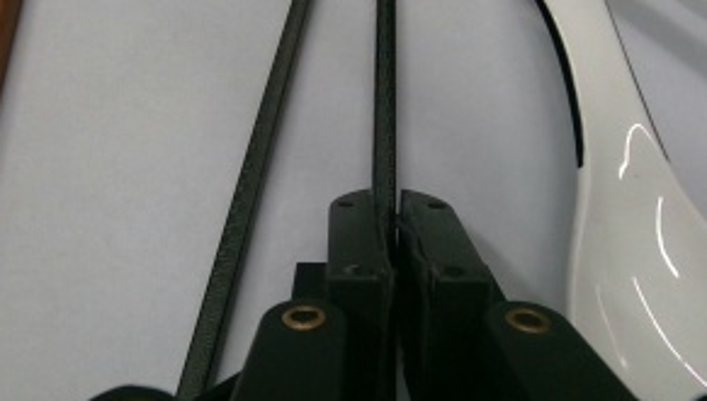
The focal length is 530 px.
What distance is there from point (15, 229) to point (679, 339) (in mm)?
135

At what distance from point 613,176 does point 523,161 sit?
0.059 ft

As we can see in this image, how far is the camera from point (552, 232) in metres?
0.11

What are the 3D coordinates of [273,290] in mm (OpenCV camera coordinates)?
(-16, 18, 106)

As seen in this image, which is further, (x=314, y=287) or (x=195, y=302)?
(x=195, y=302)

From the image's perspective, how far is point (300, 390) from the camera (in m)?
0.06

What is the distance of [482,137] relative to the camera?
11.8cm

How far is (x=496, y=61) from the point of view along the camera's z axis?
126mm

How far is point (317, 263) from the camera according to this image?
8.8cm

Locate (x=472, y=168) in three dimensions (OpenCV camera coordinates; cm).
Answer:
(2.6, -0.7, 11.6)

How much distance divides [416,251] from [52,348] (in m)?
0.07

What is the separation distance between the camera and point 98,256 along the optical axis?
108 mm

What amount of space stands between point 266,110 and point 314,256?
0.04 meters

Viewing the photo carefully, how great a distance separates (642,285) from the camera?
105 millimetres

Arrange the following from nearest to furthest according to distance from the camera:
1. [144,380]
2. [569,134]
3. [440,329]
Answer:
[440,329] → [144,380] → [569,134]

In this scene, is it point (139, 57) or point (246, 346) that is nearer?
point (246, 346)

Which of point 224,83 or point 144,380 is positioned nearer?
point 144,380

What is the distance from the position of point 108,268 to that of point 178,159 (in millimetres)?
27

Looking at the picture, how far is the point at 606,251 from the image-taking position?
4.19 inches

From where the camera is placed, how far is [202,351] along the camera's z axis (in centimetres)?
10.1

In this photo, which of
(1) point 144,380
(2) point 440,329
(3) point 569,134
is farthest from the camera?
(3) point 569,134

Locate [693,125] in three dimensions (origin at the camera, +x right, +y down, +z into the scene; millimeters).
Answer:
(80, -18, 126)
